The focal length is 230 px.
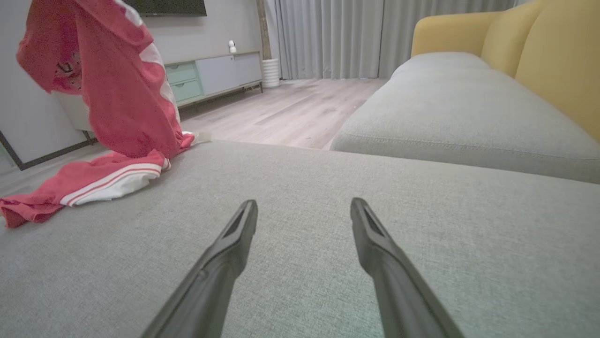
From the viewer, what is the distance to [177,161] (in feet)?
1.356

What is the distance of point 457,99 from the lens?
63.9 centimetres

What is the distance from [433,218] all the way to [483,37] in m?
2.692

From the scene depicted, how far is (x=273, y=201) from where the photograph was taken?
10.45 inches

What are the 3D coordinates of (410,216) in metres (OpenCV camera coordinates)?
(0.105, 0.028, 0.220)

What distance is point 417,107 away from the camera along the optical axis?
60.4 centimetres

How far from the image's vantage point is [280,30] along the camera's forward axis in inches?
145.66

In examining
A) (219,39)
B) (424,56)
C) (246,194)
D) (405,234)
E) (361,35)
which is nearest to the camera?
(405,234)

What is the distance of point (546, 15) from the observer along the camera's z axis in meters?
0.872

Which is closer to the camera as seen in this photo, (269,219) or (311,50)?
(269,219)

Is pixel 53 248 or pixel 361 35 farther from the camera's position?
pixel 361 35

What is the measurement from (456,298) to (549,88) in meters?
1.032

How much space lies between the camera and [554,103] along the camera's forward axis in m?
0.692

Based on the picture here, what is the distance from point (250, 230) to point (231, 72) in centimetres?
290.9

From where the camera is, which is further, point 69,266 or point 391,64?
point 391,64

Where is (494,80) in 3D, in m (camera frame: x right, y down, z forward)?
(0.737, -0.406, 0.850)

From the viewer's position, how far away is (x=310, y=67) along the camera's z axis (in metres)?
3.811

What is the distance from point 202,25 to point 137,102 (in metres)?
2.957

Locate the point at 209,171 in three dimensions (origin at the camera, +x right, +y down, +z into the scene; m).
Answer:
(-0.140, -0.025, 0.355)

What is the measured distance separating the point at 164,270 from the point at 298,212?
5.21 inches

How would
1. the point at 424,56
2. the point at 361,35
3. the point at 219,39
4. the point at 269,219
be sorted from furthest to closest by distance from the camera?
the point at 361,35, the point at 219,39, the point at 424,56, the point at 269,219

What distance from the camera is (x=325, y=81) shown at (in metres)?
3.560

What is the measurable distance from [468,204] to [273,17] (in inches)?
165.26
